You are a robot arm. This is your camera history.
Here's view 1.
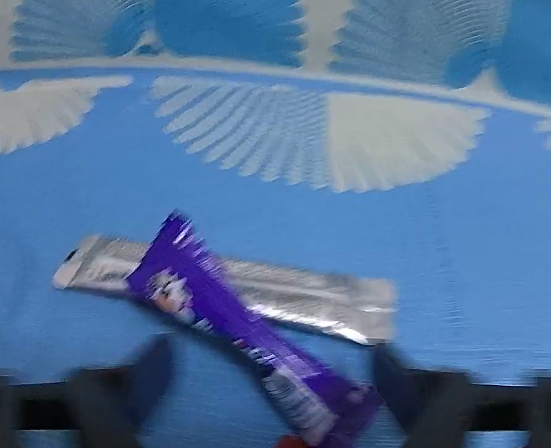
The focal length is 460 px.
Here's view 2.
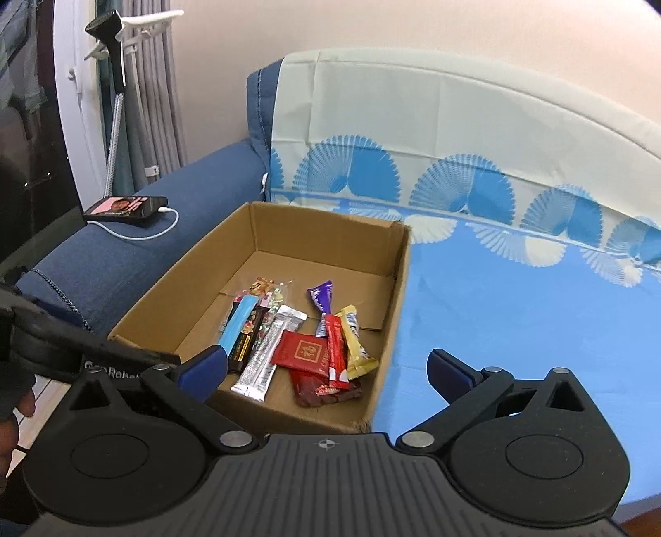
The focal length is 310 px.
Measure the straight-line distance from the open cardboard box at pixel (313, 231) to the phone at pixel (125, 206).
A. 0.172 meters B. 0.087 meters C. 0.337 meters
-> C
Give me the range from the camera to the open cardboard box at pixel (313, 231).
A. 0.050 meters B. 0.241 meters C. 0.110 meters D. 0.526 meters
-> D
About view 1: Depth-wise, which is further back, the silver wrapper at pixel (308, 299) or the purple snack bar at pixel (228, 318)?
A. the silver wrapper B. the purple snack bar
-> A
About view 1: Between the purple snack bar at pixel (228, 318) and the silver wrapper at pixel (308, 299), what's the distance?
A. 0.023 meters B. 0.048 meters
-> B
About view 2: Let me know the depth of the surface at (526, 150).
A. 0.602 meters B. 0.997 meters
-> A
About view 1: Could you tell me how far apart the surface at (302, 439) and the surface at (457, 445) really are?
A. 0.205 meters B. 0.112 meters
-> B
